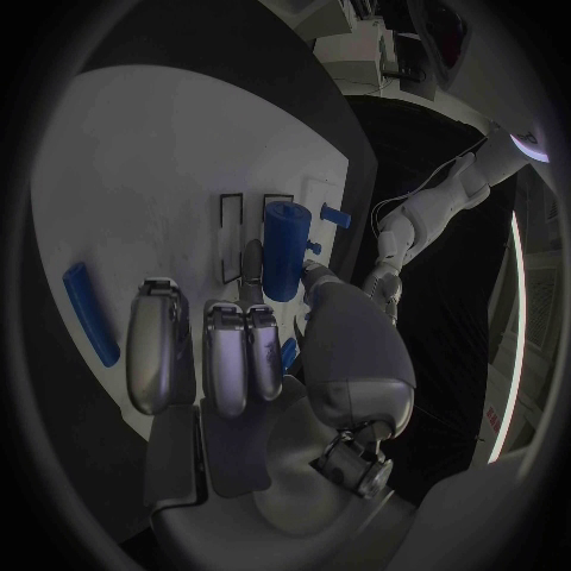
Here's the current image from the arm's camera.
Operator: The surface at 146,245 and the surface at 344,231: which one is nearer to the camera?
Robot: The surface at 146,245.
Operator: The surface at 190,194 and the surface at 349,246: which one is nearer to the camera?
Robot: The surface at 190,194.
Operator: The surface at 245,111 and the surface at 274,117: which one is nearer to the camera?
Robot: The surface at 245,111.
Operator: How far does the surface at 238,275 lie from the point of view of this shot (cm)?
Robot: 13.4 cm.
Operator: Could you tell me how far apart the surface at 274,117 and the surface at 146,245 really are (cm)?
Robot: 13.4 cm.
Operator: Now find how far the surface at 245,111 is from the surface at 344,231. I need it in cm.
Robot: 33.5 cm.
